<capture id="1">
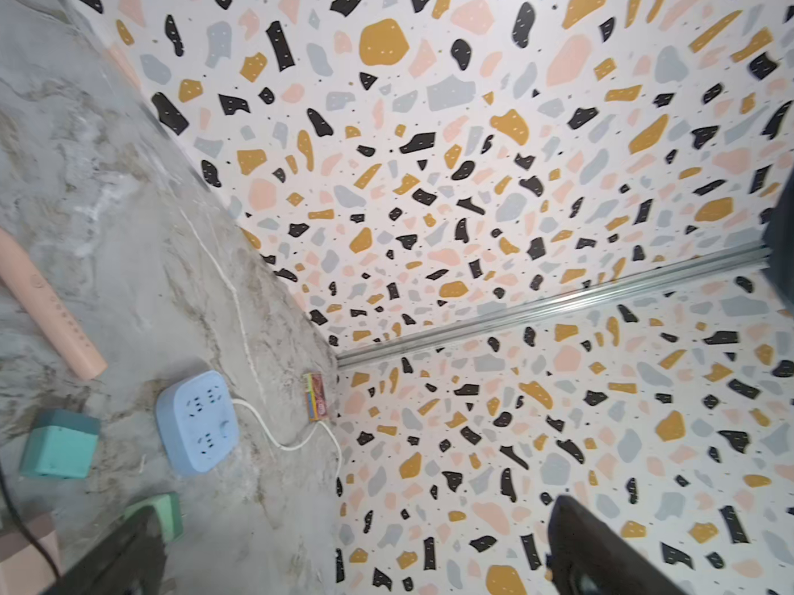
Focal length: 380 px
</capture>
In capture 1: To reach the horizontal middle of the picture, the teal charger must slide right.
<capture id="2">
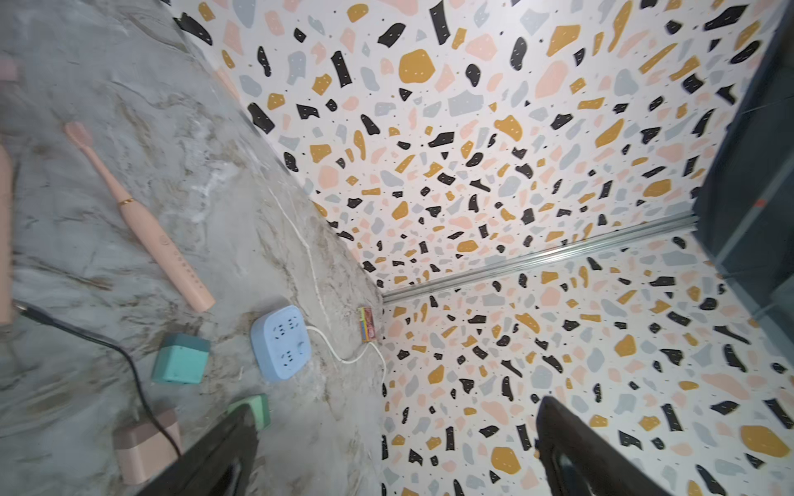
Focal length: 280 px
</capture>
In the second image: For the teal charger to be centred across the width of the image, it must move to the right.
